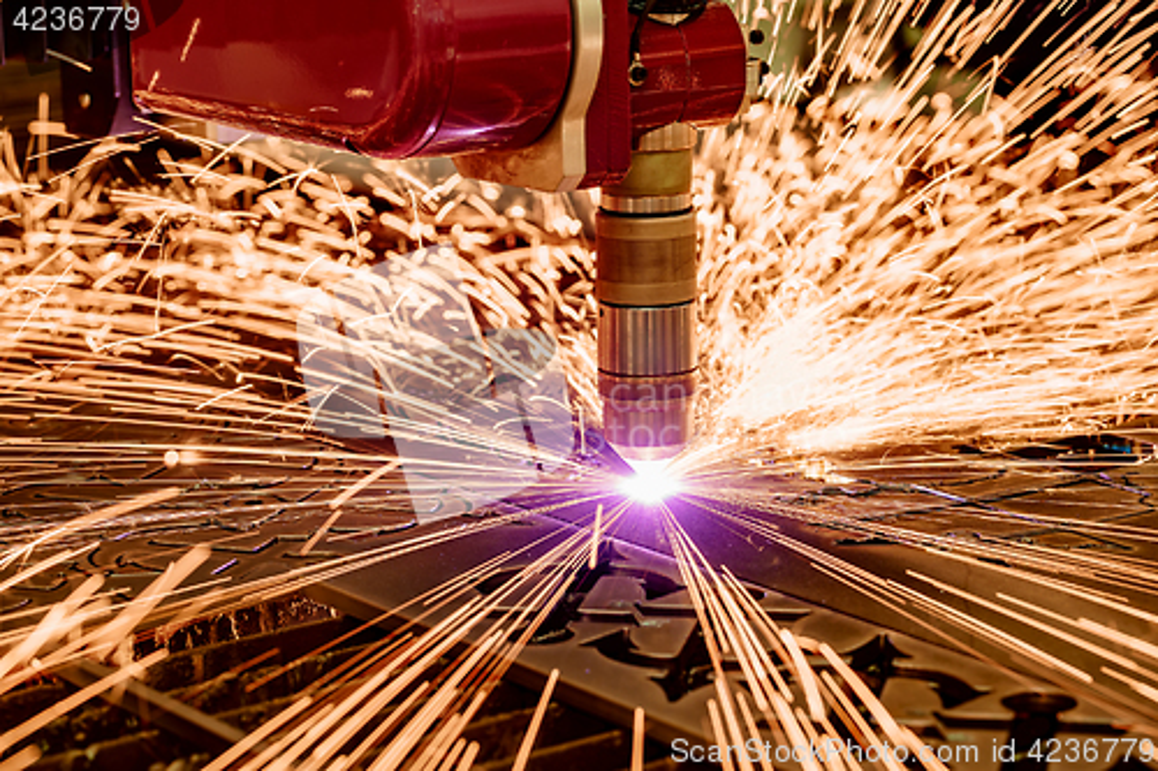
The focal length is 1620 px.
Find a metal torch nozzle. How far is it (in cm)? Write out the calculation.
Position in the image: (649, 299)
Endpoints: (642, 459), (656, 130)
Apparent size = √((656 - 642)² + (459 - 130)²) = 329 px
Physical size ≈ 16.5 cm
Distance from the camera = focal length · physical size / apparent size = 1620 · 16.5 / 329 = 81.2 cm
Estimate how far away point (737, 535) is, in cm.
92.4
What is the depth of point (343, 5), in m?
0.632
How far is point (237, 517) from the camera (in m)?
0.979
